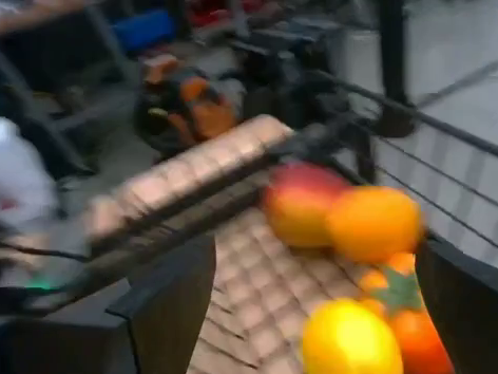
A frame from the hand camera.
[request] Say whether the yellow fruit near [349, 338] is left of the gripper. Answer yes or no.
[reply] no
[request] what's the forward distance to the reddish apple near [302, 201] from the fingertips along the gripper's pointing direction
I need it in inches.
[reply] 7in
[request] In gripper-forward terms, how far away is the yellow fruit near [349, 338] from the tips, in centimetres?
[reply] 3cm
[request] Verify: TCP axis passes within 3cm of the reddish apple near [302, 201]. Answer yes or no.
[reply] no
